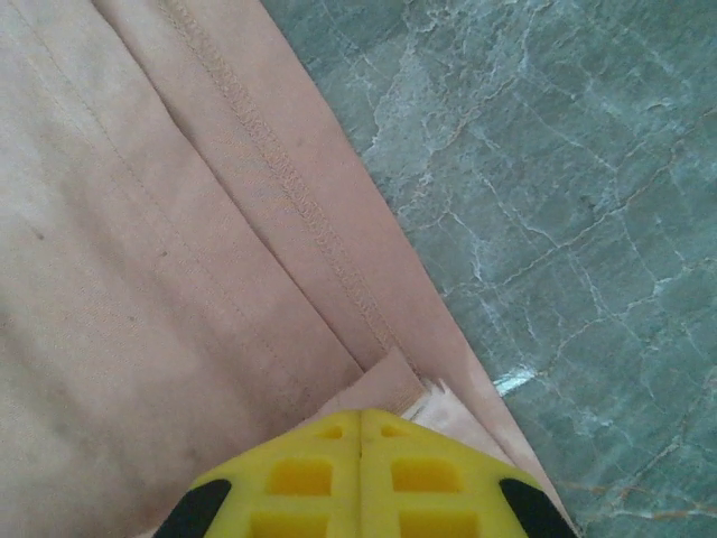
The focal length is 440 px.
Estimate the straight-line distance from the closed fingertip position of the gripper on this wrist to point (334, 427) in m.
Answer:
0.014

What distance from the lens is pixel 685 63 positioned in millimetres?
138

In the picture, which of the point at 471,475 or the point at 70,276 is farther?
the point at 70,276

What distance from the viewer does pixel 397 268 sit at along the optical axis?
143 millimetres

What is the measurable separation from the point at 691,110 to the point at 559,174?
47 mm

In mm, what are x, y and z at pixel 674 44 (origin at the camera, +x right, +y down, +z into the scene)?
(99, -70, 137)

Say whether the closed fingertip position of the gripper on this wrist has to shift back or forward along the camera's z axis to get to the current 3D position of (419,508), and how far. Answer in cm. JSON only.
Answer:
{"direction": "back", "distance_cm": 3.6}

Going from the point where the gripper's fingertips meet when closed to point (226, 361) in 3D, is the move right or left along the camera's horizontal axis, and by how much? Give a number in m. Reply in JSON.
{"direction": "left", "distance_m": 0.045}

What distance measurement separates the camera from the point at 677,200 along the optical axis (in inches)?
5.68

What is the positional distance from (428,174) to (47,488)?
164 mm

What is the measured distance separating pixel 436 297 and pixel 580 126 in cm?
7.2

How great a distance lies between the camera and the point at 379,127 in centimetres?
13.7

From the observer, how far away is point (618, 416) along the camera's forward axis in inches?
6.07

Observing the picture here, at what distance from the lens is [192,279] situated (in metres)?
0.141

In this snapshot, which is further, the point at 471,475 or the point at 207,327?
the point at 207,327

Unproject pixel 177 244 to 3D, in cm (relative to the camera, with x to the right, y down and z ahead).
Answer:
(-5.9, -0.7, 13.9)

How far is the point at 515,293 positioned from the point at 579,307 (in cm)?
2.3

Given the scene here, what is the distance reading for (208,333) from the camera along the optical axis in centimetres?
14.3

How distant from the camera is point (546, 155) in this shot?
0.141 m

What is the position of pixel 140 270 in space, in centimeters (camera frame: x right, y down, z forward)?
(-7.2, 0.2, 14.0)

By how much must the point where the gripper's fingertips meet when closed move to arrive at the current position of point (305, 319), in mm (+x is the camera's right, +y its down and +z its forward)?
(-19, -17, 51)

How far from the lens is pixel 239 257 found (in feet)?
0.462

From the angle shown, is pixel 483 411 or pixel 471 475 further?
pixel 483 411

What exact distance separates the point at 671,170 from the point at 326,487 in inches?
5.74

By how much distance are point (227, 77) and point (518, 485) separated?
13.0cm
